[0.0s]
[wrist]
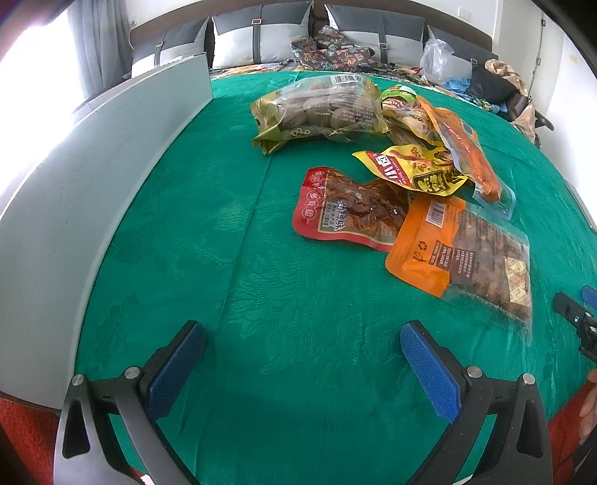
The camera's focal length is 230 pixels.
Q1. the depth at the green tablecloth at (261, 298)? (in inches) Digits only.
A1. 4.9

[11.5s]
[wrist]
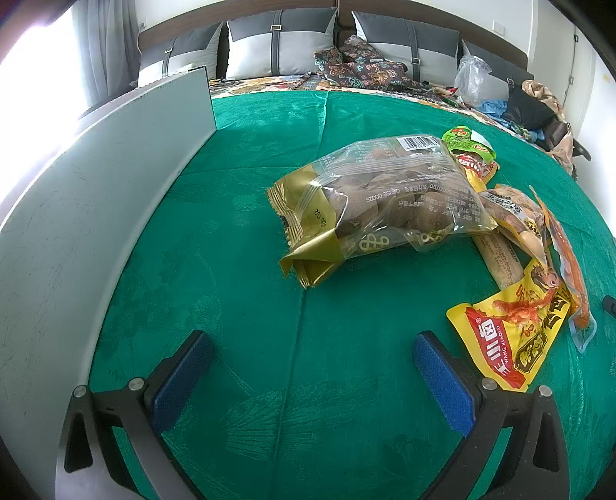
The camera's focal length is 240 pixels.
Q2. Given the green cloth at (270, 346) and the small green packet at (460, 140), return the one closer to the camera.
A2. green cloth

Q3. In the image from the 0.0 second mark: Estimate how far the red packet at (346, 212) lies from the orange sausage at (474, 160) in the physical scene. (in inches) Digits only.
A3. 6.0

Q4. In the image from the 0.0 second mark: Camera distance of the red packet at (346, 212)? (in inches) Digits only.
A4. 5.7

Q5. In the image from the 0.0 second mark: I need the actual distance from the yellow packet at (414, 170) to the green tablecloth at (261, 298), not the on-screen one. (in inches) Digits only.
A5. 5.9

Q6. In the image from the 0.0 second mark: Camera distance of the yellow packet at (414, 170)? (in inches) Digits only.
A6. 6.3

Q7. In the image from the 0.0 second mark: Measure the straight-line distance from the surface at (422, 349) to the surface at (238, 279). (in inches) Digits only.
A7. 4.1

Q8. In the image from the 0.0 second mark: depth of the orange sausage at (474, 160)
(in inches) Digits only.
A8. 6.3

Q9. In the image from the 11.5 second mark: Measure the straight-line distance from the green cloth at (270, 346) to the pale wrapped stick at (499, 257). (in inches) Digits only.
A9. 6.2

